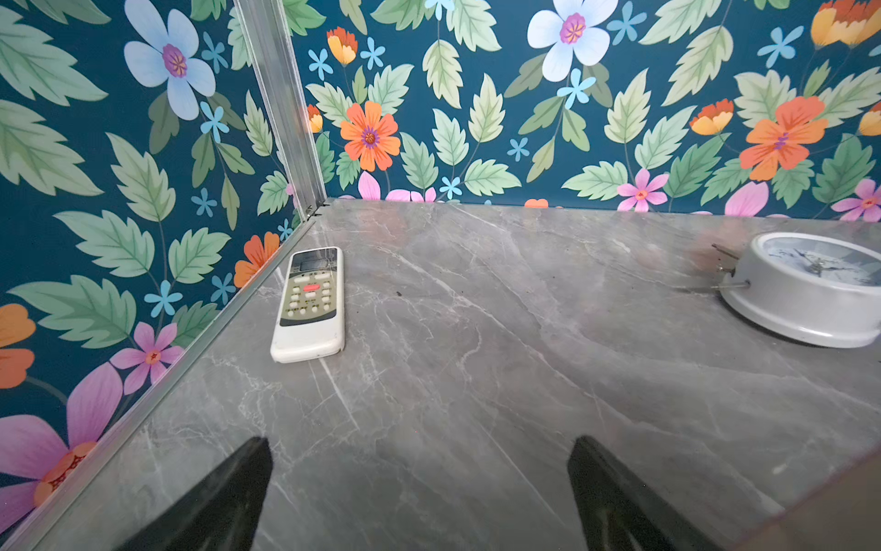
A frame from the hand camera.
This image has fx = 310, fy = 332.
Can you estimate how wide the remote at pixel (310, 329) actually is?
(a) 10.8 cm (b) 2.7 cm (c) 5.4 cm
c
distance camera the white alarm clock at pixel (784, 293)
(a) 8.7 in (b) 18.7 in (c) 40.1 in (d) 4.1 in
a
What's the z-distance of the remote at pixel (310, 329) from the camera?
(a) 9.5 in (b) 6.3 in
a
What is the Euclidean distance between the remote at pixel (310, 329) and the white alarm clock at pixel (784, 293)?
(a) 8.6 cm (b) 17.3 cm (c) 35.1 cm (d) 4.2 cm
c
